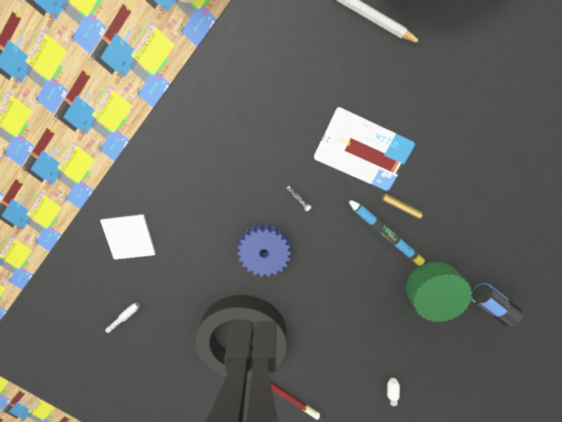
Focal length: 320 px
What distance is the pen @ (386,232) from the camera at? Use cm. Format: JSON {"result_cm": 33.7}
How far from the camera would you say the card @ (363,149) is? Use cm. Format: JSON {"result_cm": 31.6}
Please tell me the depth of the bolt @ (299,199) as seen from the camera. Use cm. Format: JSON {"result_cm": 33.1}
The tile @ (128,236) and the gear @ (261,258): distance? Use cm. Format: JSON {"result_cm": 15.0}
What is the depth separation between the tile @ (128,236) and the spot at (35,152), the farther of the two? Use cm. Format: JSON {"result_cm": 72.6}
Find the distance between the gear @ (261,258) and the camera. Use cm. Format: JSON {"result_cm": 34.6}
